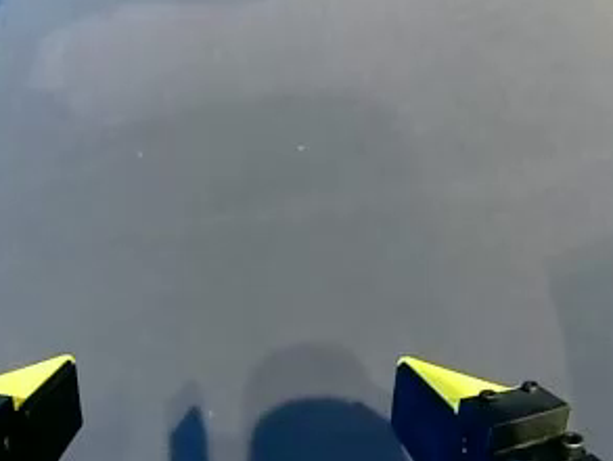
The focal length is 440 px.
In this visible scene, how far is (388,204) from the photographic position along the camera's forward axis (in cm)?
26.6

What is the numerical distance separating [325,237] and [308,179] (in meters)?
0.039

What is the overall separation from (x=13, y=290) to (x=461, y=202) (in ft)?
0.987

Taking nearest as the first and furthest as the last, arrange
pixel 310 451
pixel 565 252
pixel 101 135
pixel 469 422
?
1. pixel 469 422
2. pixel 310 451
3. pixel 565 252
4. pixel 101 135

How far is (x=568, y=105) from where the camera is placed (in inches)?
11.46

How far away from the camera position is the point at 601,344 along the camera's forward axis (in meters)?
0.233

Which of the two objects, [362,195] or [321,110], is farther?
[321,110]

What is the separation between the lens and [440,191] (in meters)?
0.269

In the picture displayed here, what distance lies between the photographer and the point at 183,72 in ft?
0.996

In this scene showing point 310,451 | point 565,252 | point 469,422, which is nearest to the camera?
point 469,422

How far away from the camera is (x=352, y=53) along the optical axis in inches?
12.05

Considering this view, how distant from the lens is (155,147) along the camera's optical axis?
0.926 feet

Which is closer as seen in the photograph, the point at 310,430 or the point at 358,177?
the point at 310,430

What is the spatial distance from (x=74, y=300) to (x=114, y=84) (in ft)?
0.551

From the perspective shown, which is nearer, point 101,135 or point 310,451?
point 310,451

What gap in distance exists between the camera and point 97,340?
23.9cm

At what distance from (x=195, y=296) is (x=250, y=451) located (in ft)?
0.312

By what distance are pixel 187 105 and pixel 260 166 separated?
0.074 metres

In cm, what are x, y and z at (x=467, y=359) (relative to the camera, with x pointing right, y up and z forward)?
(9.4, -7.4, 23.5)

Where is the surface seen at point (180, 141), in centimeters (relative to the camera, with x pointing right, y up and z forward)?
(-8.4, 6.0, 28.3)

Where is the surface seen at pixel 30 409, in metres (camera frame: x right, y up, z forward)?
(-0.060, -0.042, 0.078)

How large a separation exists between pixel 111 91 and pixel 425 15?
0.259 meters

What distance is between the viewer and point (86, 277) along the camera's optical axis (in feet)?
0.826
